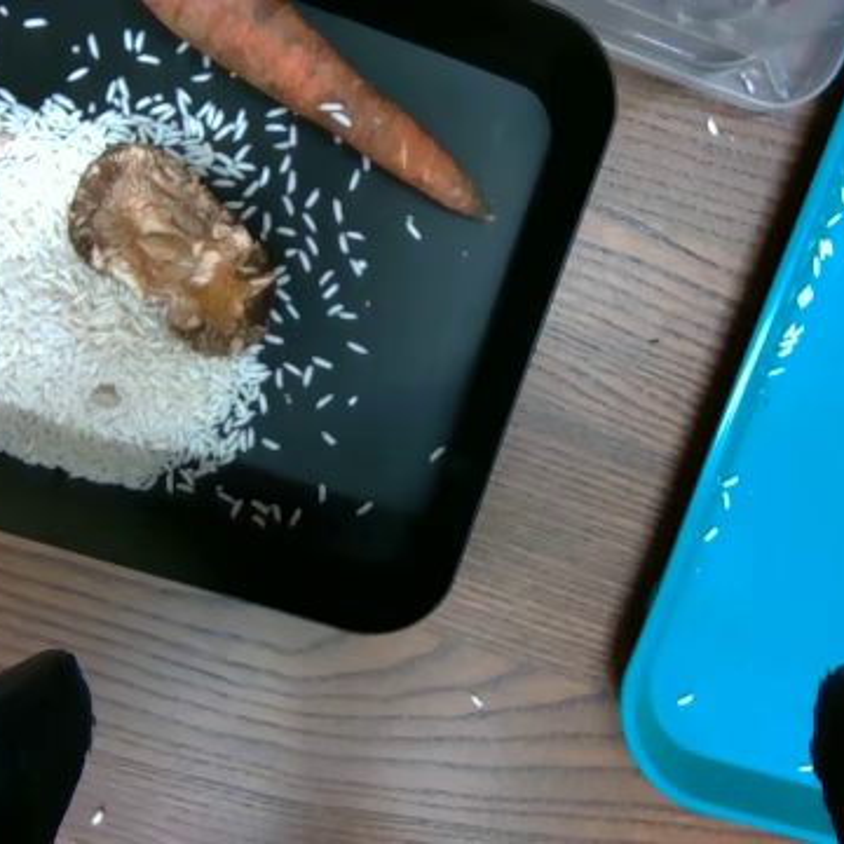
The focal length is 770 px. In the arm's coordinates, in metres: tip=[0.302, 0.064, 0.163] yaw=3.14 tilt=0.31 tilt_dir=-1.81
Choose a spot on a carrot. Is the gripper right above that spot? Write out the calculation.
Carrot: at (256, 36)
Spot straight below the gripper: (413, 448)
Error right in the picture ≈ -0.045 m
Error up in the picture ≈ 0.124 m
Picture right, in the arm's axes = (cos(yaw), sin(yaw)) = (cos(3.14), sin(3.14)) = (-1.000, 0.002)
Picture up, in the arm's axes = (-sin(yaw), cos(yaw)) = (-0.002, -1.000)
Move = error right × picture right + error up × picture up = -0.045 × (-1.000, 0.002) + 0.124 × (-0.002, -1.000) = (0.045, -0.124) m
Goal = tip + move = (0.302, 0.064) + (0.045, -0.124) = (0.347, -0.060) m
Distance to move = √(0.045² + (-0.124)²) = 0.132 m
Lined up (within 0.02 m)? 0.132 ≥ 0.02, so no
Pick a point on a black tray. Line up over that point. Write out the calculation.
Black tray: at (491, 66)
Spot straight below the gripper: (413, 448)
Error right in the picture ≈ 0.025 m
Error up in the picture ≈ 0.123 m
Picture right, in the arm's axes = (cos(yaw), sin(yaw)) = (cos(3.14), sin(3.14)) = (-1.000, 0.002)
Picture up, in the arm's axes = (-sin(yaw), cos(yaw)) = (-0.002, -1.000)
Move = error right × picture right + error up × picture up = 0.025 × (-1.000, 0.002) + 0.123 × (-0.002, -1.000) = (-0.025, -0.123) m
Goal = tip + move = (0.302, 0.064) + (-0.025, -0.123) = (0.277, -0.059) m
Distance to move = √((-0.025)² + (-0.123)²) = 0.126 m
Lined up already (within 0.02 m)? 0.126 ≥ 0.02, so no
